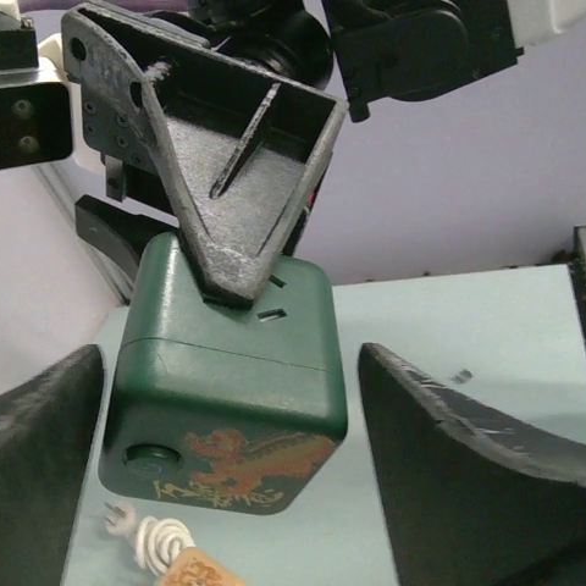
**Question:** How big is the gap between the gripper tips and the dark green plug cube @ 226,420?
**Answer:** Looks like 3cm.

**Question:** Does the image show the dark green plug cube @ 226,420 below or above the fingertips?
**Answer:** The dark green plug cube @ 226,420 appears below the fingertips in the image.

